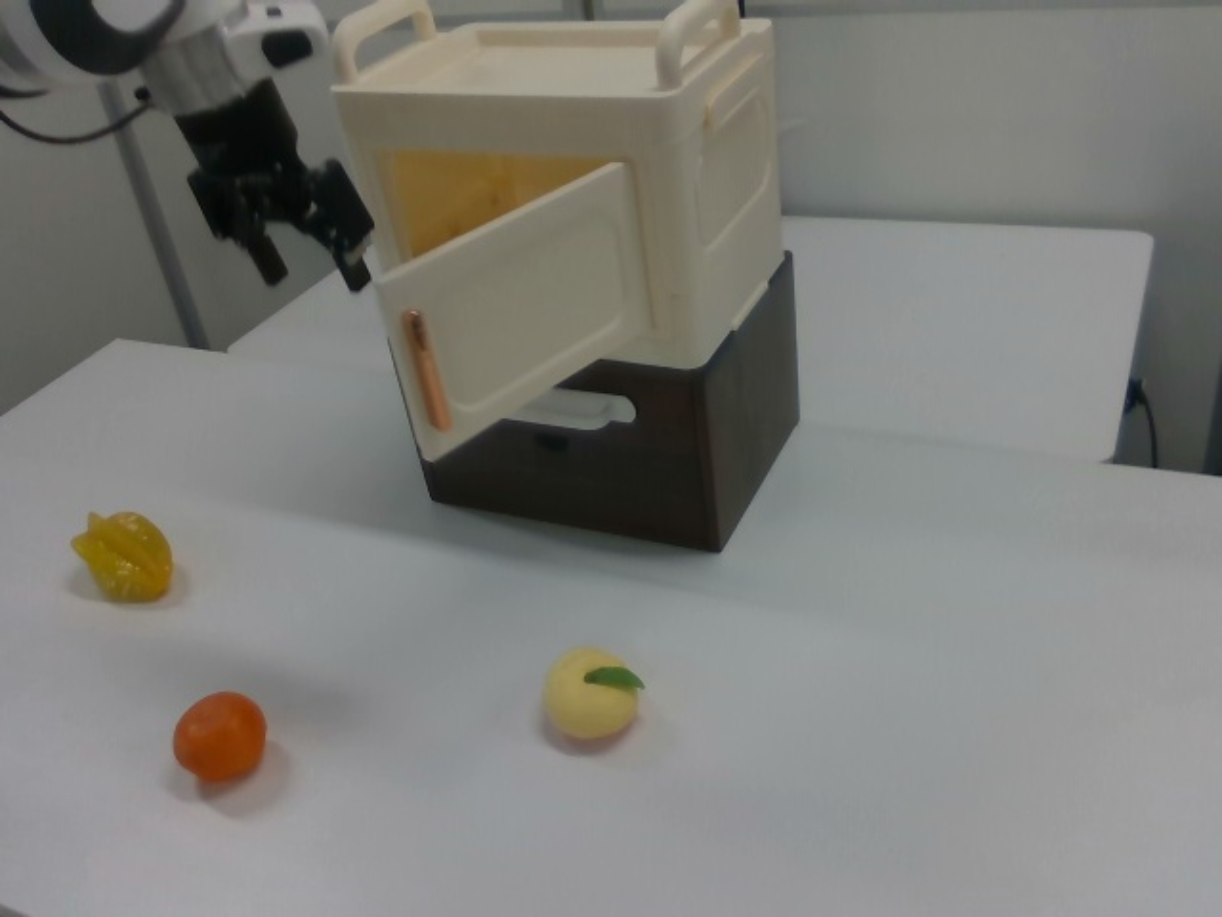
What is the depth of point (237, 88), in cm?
79.5
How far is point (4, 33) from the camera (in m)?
0.67
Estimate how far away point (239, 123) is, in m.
0.81
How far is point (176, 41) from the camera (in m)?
0.77
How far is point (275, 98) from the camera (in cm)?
83.3
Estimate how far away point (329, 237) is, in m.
0.87
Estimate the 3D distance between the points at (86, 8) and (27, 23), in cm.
3.4
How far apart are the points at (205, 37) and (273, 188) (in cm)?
12.3
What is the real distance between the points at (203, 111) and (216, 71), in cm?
3.8
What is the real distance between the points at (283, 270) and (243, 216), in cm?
7.5
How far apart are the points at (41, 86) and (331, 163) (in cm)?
19.7
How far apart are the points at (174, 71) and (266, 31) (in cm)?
6.7
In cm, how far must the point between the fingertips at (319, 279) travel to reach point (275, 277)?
4.4
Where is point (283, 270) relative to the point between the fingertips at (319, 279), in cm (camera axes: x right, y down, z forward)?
-3.6, -1.2, 2.4
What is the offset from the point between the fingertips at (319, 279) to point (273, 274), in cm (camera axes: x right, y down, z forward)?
-4.1, -0.7, 1.5
